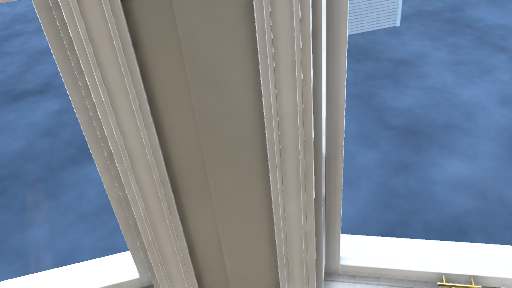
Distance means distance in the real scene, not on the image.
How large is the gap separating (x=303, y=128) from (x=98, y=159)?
1.725 ft

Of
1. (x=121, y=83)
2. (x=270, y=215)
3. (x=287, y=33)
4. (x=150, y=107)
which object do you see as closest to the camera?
(x=287, y=33)

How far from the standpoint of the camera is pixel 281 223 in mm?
1200

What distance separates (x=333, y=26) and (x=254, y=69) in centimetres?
18.5

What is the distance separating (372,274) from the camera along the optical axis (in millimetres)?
1418

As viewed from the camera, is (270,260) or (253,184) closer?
(253,184)

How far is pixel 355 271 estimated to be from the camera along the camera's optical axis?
56.00 inches

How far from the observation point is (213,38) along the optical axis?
0.936m

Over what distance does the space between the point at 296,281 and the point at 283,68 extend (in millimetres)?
699

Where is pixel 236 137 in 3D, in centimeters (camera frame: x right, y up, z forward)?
(-4.6, 1.5, 108.3)

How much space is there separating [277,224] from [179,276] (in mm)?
353

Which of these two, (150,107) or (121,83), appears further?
(150,107)

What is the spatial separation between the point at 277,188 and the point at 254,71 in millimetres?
314

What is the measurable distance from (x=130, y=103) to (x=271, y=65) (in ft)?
1.025

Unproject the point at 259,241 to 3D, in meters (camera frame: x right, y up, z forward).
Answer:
(0.010, -0.274, 1.300)

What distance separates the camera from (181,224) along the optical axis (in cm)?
125.3

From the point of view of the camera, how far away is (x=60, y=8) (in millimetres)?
861

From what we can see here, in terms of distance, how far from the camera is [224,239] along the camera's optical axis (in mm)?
1320

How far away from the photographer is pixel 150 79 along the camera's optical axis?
0.986m

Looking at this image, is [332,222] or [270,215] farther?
[332,222]

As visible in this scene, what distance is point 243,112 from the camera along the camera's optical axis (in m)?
1.036

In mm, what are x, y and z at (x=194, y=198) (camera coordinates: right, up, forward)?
(-161, -143, 1210)

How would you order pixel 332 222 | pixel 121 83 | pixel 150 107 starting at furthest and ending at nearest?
pixel 332 222 → pixel 150 107 → pixel 121 83
